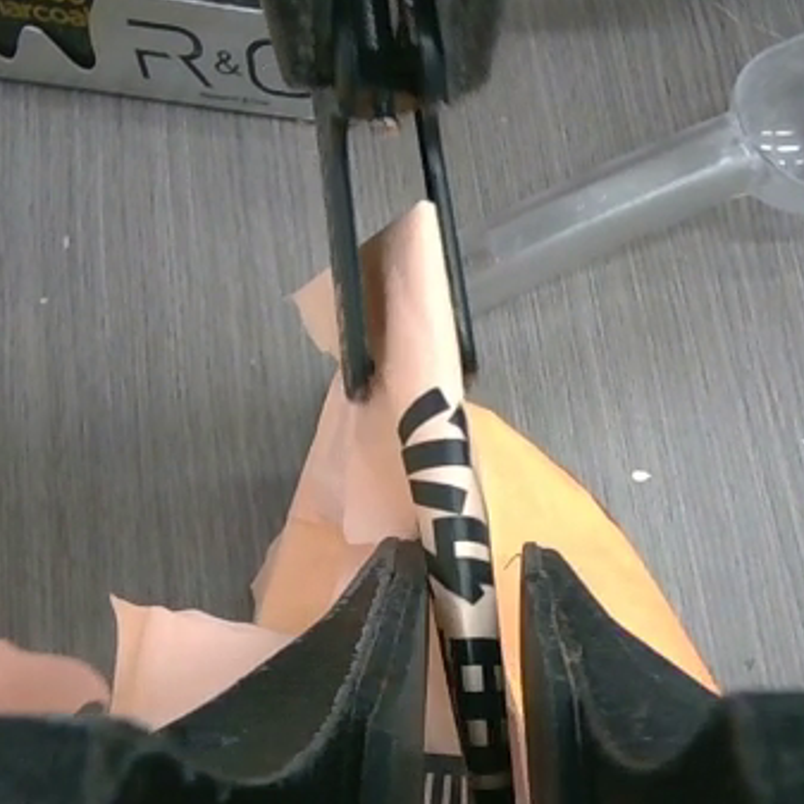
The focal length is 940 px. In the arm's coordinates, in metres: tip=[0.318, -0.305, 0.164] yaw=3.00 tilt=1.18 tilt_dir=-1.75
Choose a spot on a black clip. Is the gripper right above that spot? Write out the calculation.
Black clip: pixel (387, 70)
Going straight down, the gripper lands at: (472, 565)
Error right in the picture ≈ -0.014 m
Error up in the picture ≈ 0.057 m
Picture right, in the arm's axes = (cos(yaw), sin(yaw)) = (cos(3.00), sin(3.00)) = (-0.990, 0.141)
Picture up, in the arm's axes = (-sin(yaw), cos(yaw)) = (-0.141, -0.990)
Move = error right × picture right + error up × picture up = -0.014 × (-0.990, 0.141) + 0.057 × (-0.141, -0.990) = (0.006, -0.058) m
New position = tip + move = (0.318, -0.305) + (0.006, -0.058) = (0.324, -0.363) m
Distance to move = √(0.006² + (-0.058)²) = 0.058 m
Lined up (within 0.02 m)? 0.058 ≥ 0.02, so no
